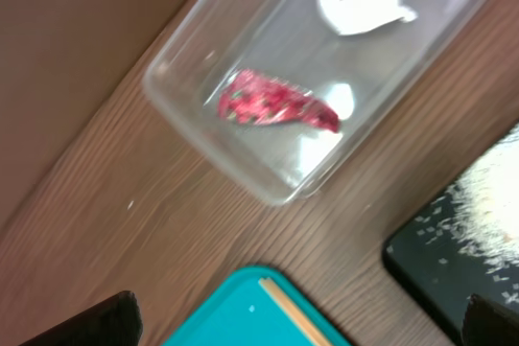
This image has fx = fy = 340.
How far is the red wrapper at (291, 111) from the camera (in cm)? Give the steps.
Actual size ≈ 13.2 cm
Edge pixels: (224, 90), (339, 126)
Apparent size = sqrt((339 - 224)^2 + (126 - 90)^2) = 121 px
Distance from the camera = focal length * actual size / apparent size = 340 * 13.2 / 121 = 37.1 cm
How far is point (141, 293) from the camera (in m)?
0.426
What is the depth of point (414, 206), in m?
0.367
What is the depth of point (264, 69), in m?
0.398
